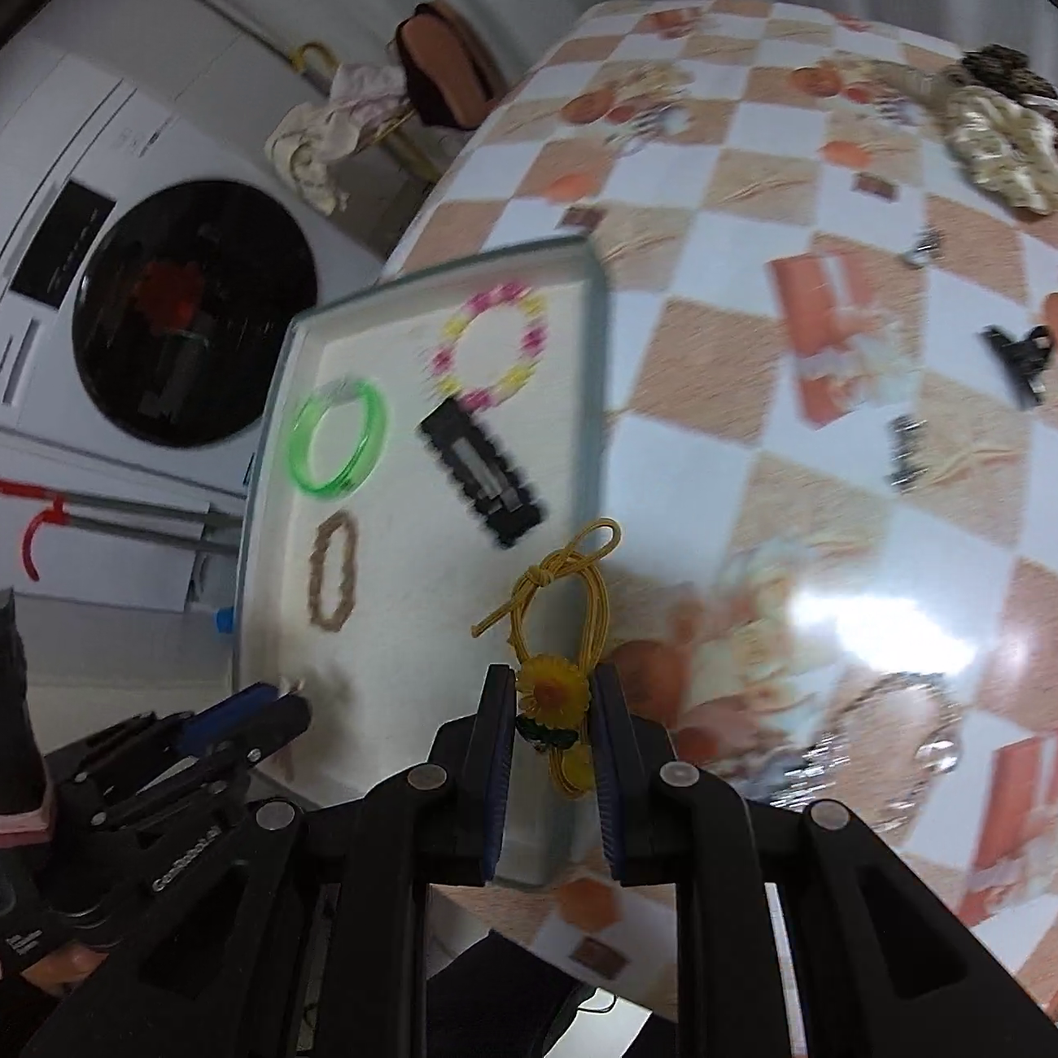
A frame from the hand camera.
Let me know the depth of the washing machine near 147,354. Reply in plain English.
The camera sees the washing machine near 147,354 at a depth of 570 mm.

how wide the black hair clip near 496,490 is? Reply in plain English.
The breadth of the black hair clip near 496,490 is about 25 mm.

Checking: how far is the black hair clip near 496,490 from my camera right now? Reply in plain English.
As far as I can tell, the black hair clip near 496,490 is 226 mm from the camera.

